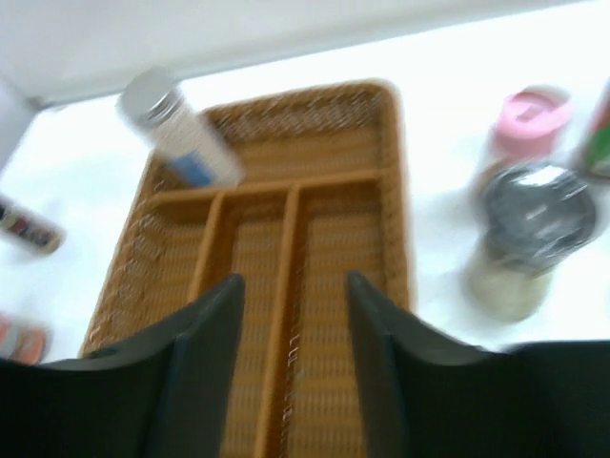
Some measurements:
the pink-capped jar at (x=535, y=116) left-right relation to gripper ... right
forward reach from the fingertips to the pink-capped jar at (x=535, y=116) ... 0.153 metres
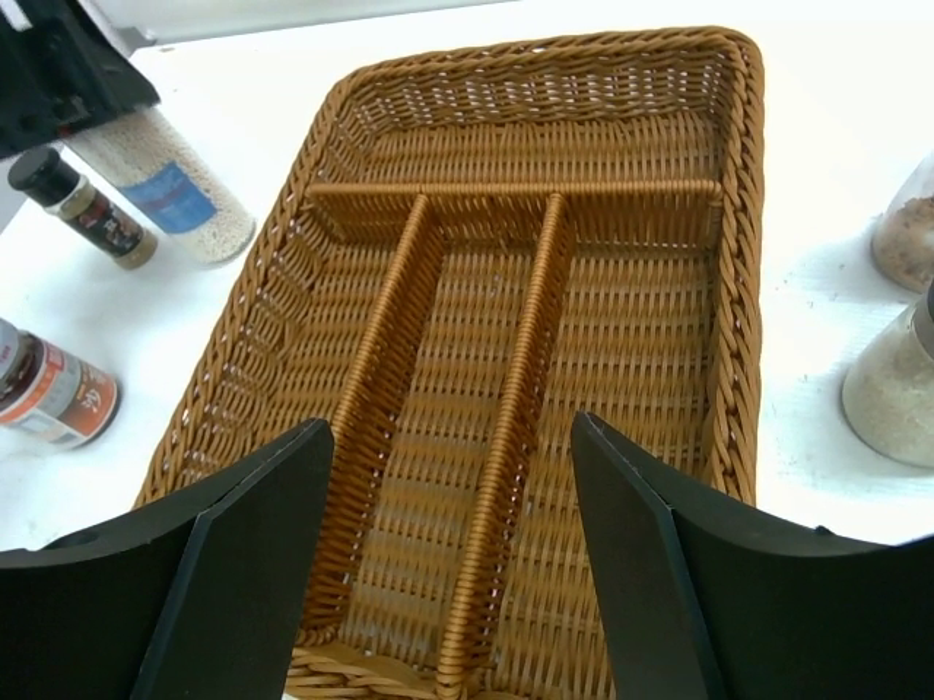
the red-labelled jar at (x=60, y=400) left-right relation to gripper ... left
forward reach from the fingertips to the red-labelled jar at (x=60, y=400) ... 0.141 metres
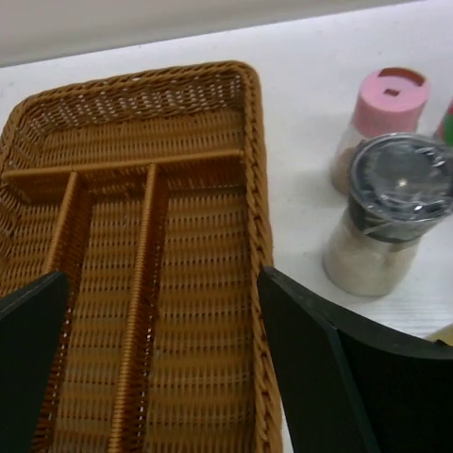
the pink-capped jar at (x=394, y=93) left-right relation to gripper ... right
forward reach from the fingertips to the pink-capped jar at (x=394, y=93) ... 0.167 metres
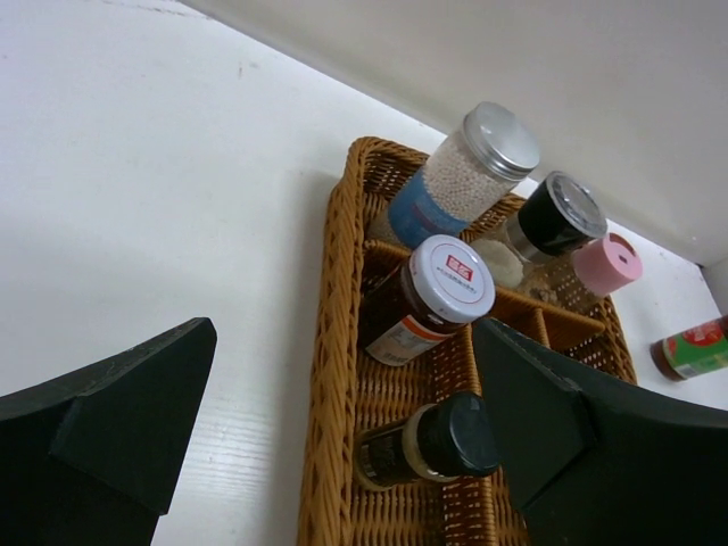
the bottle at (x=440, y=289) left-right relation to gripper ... right
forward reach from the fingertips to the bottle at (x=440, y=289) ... 0.087 metres
